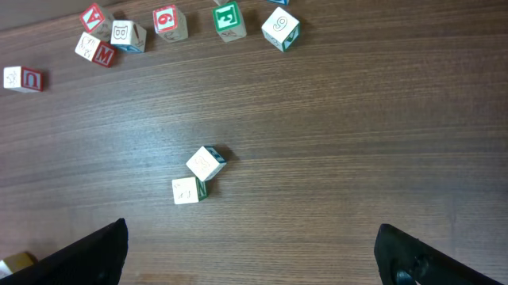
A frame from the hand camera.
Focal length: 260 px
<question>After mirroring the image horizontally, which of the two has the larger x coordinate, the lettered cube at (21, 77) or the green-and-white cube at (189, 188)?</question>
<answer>The lettered cube.</answer>
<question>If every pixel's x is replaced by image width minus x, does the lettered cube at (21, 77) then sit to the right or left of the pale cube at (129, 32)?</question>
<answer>Right.</answer>
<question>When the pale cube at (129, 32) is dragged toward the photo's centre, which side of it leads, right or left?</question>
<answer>Right.</answer>
